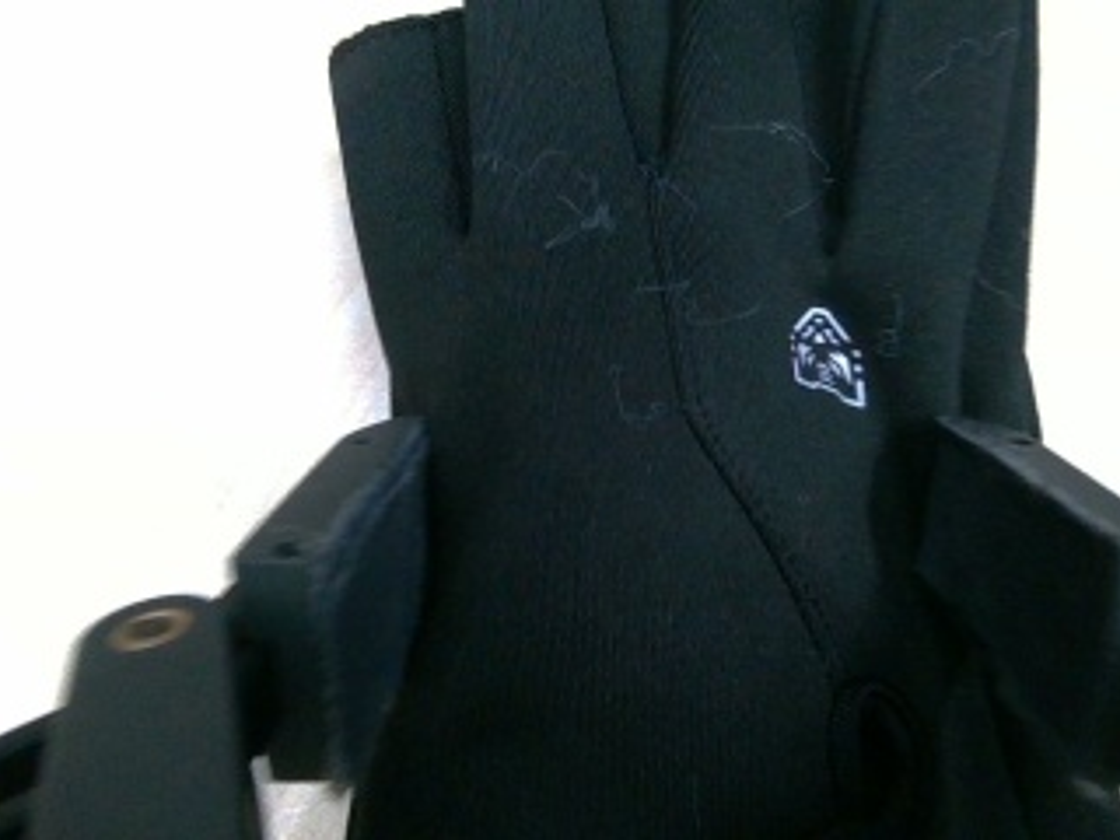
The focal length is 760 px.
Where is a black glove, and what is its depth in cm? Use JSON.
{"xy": [691, 194], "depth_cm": 9.3}
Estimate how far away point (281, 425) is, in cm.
11.7
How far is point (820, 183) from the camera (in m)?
0.10
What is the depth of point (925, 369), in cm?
9.6
